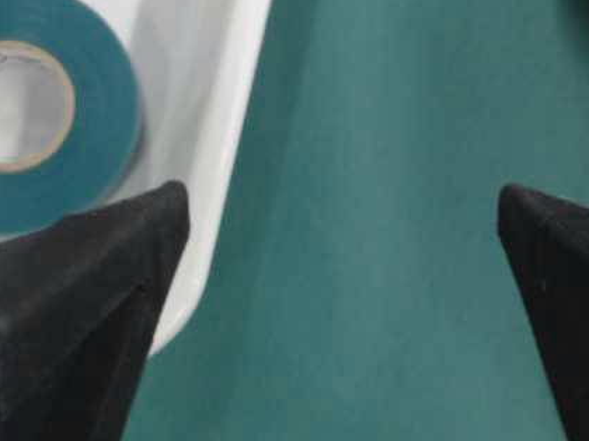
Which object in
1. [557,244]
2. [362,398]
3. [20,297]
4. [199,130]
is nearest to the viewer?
[20,297]

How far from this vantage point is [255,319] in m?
0.270

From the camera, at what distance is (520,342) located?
0.275m

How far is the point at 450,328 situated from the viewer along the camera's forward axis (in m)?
0.274

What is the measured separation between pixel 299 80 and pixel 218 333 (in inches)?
3.21

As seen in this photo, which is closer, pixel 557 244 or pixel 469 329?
pixel 557 244

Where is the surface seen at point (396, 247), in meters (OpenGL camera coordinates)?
(0.031, -0.008, -0.275)

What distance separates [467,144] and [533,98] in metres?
0.027

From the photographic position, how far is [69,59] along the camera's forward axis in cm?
25.3

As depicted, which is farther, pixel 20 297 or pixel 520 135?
pixel 520 135

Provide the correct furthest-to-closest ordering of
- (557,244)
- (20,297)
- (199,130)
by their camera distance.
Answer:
1. (199,130)
2. (557,244)
3. (20,297)

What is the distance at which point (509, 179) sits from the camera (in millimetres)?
280

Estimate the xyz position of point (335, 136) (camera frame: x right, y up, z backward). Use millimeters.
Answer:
(13, 26, -277)

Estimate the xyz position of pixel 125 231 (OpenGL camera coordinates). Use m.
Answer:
(-0.025, -0.002, -0.133)

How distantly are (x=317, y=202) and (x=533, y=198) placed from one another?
130 mm

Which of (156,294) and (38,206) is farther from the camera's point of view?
(38,206)

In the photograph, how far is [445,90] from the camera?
0.280m

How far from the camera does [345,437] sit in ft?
0.883

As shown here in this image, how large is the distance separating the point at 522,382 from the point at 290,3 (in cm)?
13.8

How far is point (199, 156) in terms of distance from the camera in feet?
0.765

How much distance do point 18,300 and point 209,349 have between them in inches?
6.62

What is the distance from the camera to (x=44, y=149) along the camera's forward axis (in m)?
0.252
